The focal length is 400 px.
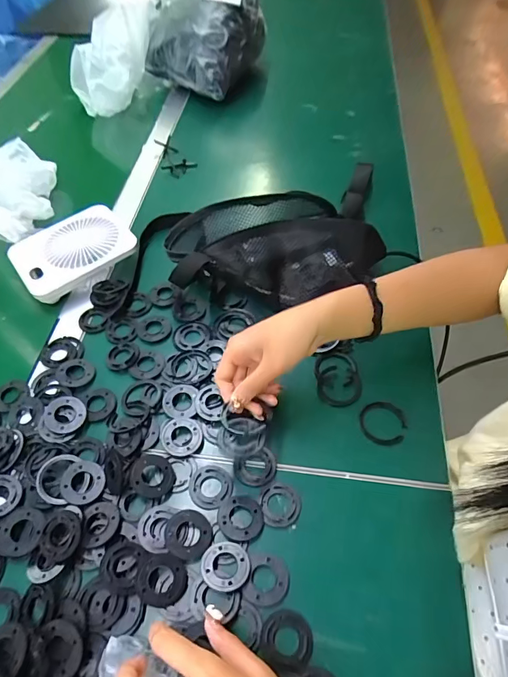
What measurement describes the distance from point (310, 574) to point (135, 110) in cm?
118.5

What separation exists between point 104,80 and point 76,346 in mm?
567

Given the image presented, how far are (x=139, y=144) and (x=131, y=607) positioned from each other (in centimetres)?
92.6

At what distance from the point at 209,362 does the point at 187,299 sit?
0.113m

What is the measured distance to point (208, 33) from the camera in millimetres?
893

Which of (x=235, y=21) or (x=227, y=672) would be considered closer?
(x=227, y=672)

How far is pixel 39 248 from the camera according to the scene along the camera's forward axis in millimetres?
592

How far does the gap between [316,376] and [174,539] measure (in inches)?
9.67

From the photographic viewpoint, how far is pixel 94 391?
46.8 centimetres

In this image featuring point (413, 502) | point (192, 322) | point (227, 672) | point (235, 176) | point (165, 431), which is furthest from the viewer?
point (235, 176)

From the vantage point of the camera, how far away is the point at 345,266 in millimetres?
561

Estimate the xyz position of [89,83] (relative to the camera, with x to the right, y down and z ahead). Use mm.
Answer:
(-326, -483, 847)

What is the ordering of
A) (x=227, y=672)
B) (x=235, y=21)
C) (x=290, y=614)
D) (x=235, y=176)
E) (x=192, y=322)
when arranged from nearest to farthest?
(x=227, y=672) < (x=290, y=614) < (x=192, y=322) < (x=235, y=176) < (x=235, y=21)

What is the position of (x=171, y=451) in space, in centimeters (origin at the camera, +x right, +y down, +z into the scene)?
(-9.0, 12.7, 41.6)

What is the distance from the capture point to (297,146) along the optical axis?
2.812ft

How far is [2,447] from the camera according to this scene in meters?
0.407

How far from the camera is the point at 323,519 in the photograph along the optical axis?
376 mm

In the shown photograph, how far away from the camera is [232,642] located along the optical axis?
0.272m

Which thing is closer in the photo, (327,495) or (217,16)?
(327,495)

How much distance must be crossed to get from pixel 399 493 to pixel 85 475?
32.0cm

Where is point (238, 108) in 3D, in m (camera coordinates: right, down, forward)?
(-0.038, -0.474, 0.932)

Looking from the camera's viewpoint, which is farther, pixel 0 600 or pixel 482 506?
pixel 0 600

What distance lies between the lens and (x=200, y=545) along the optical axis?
0.353 metres
